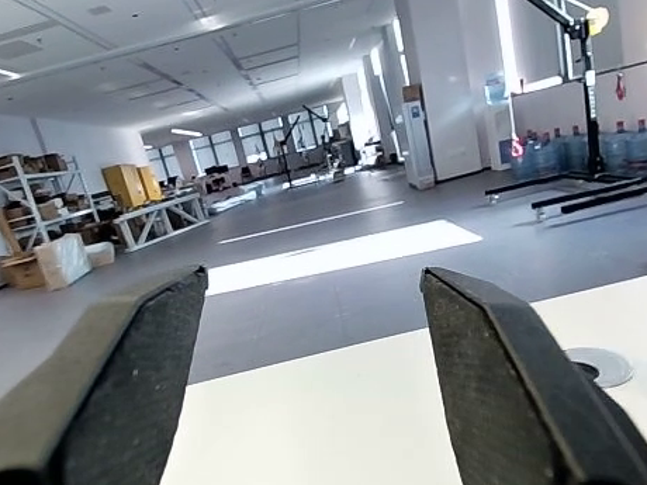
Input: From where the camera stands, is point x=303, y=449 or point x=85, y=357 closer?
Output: Point x=85, y=357.
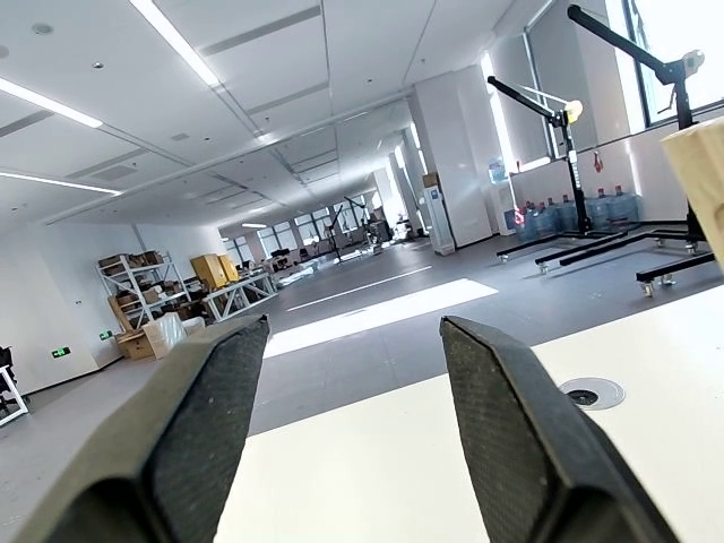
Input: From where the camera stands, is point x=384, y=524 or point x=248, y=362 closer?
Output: Point x=248, y=362.
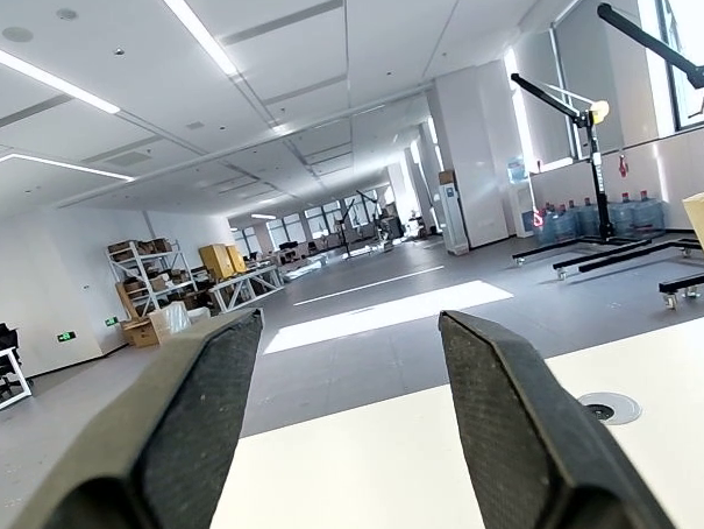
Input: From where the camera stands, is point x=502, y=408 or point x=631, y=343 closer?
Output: Point x=502, y=408.
